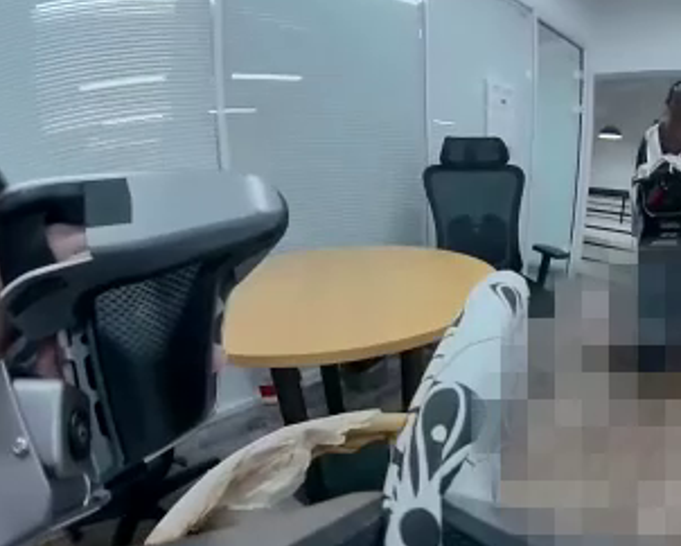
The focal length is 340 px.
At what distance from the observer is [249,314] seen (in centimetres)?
78.7

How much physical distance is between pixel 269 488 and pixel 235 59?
1542 millimetres

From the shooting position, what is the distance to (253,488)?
1.332 ft

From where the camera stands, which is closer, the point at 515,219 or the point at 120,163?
the point at 120,163

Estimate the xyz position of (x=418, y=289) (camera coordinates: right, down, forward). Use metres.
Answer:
(0.192, 0.040, 0.828)

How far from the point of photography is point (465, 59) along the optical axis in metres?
1.868

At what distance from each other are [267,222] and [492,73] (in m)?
2.477

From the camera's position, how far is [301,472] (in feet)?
1.397

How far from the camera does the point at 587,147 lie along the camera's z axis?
264.9 centimetres

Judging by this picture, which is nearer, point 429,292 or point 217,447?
point 429,292

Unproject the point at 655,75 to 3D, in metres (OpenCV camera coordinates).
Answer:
(2.636, -1.937, 2.058)

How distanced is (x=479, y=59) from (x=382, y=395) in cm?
212.3

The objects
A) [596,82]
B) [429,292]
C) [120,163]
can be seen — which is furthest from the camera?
[596,82]

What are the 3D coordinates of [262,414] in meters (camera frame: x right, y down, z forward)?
(-0.393, 0.661, 1.555)

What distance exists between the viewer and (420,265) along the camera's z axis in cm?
108.1

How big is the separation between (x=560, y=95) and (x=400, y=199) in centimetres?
197.0

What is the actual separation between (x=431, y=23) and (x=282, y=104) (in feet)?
3.362

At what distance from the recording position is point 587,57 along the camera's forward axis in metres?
2.432

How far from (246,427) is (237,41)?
5.444ft

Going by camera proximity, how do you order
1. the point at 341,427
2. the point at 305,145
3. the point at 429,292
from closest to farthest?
the point at 341,427 → the point at 429,292 → the point at 305,145

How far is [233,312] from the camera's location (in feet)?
2.643

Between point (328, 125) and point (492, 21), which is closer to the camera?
point (328, 125)

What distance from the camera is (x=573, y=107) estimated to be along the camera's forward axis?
253.5 centimetres
